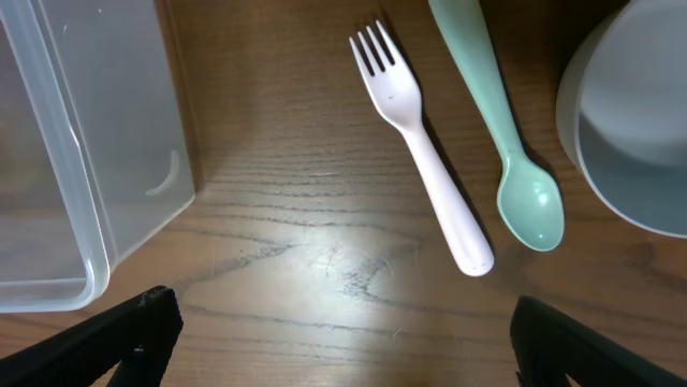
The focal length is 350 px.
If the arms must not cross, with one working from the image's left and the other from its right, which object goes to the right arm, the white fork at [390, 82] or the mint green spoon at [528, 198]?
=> the mint green spoon
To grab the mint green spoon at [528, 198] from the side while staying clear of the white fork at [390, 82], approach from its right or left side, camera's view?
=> right
